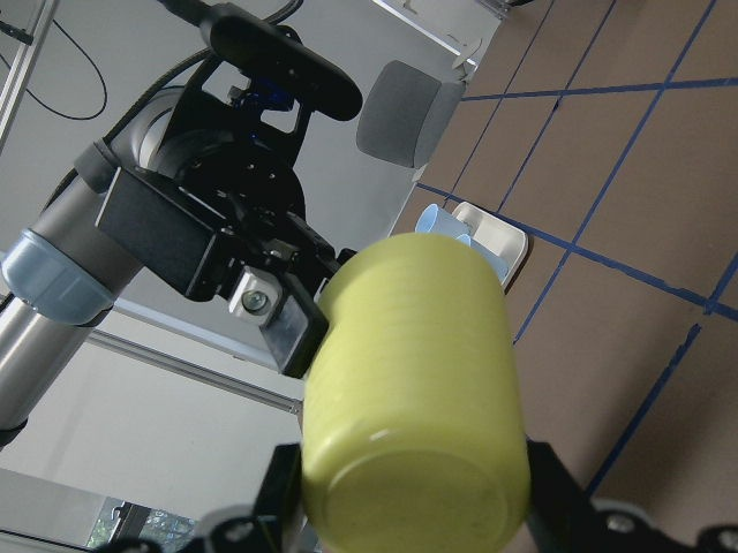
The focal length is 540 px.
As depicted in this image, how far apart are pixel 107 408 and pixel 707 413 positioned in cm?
261.8

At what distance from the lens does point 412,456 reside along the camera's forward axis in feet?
0.397

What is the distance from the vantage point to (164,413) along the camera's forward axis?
259.6 centimetres

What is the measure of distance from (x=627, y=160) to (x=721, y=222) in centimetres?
19.3

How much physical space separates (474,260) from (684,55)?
0.689 metres

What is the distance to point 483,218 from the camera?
3.242 ft

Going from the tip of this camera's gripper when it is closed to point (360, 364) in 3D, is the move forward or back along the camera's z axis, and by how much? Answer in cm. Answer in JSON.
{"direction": "back", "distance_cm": 2.1}

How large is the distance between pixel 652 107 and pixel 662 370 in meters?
0.367

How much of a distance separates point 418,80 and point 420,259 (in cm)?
202.2

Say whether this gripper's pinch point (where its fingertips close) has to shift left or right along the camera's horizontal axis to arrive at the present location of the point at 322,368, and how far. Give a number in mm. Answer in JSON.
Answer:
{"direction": "left", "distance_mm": 26}

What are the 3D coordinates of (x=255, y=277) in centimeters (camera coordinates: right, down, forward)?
(-3.9, 0.0, 18.2)

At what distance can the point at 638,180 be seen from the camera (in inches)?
26.45

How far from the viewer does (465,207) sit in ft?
3.525

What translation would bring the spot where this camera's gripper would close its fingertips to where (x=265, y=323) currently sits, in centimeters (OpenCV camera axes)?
(-4.8, -4.2, 2.2)

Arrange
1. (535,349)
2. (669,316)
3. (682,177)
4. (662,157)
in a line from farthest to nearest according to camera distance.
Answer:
(535,349) → (662,157) → (682,177) → (669,316)

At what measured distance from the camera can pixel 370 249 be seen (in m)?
0.185

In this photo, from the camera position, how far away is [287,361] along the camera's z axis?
0.532ft

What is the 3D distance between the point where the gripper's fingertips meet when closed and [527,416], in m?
0.565

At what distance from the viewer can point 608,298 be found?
638 millimetres

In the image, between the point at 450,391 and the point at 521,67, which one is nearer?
the point at 450,391

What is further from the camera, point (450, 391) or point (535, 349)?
point (535, 349)

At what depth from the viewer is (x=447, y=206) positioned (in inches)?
46.01

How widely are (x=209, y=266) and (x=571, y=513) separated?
0.438 feet

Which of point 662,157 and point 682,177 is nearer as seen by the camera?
point 682,177

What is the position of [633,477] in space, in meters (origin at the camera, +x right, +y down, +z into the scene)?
(0.252, 0.193, 0.514)

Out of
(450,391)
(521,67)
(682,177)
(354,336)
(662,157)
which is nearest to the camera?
(450,391)

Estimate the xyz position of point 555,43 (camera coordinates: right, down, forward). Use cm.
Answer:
(35.0, -44.5, 102.0)
